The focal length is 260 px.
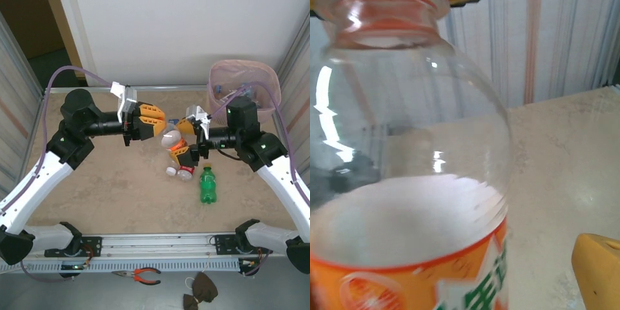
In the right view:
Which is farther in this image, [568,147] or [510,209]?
[568,147]

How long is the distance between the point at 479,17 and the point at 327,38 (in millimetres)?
379

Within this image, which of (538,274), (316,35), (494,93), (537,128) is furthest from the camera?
(494,93)

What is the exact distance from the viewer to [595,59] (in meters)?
0.813

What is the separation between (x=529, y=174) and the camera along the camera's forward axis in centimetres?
59.0

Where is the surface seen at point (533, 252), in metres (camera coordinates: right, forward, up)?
(0.121, 0.458, -0.173)

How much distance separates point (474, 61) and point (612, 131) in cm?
41.3

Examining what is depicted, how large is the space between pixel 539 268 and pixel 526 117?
0.438 m

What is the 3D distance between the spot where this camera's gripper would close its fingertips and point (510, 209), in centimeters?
45.1

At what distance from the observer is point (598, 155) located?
60.7 cm

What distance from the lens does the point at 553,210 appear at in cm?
51.5

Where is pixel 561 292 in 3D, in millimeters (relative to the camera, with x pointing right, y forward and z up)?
(152, 407, -216)

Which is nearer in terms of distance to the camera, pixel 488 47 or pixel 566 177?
pixel 566 177

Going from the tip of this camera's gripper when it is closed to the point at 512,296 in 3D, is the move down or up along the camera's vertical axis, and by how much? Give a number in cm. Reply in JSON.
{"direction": "down", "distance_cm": 19.2}

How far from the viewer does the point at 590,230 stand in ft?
1.560

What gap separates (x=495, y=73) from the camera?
77.4cm

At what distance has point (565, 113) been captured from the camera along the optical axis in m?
0.736

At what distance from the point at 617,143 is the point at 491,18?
17.63 inches

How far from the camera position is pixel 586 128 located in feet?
2.238

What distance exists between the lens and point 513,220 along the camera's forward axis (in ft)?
1.667

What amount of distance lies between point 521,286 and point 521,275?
0.70 inches

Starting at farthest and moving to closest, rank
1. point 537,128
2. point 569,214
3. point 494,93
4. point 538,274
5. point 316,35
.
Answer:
point 494,93, point 537,128, point 316,35, point 569,214, point 538,274

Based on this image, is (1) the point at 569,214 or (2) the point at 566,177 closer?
(1) the point at 569,214

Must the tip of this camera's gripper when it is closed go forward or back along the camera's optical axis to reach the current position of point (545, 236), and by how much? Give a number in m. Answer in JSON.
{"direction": "forward", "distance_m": 0.383}

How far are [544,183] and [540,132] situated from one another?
0.574ft

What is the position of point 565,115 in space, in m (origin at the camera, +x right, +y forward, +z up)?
(0.286, 0.734, 0.112)

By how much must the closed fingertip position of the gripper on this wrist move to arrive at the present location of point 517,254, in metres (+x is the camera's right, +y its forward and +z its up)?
(0.098, 0.363, -0.144)
